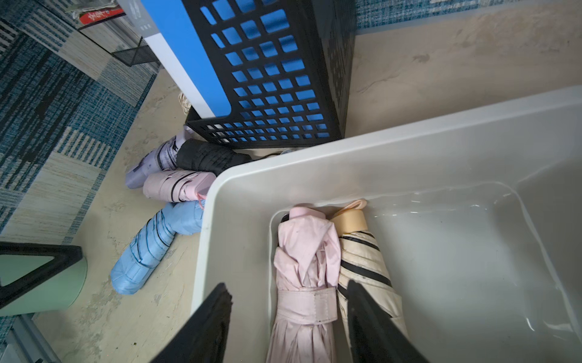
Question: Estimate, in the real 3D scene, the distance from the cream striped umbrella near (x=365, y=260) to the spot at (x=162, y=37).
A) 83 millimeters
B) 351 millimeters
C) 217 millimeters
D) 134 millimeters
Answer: B

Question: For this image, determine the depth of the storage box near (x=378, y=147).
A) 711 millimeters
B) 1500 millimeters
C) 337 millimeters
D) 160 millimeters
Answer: D

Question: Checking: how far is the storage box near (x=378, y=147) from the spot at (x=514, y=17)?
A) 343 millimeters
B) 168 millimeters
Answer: A

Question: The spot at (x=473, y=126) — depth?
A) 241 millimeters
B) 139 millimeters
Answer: B

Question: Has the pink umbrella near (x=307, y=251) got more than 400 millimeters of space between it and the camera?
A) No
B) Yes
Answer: A

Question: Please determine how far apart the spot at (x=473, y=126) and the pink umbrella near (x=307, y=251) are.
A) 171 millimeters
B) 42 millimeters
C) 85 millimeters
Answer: A

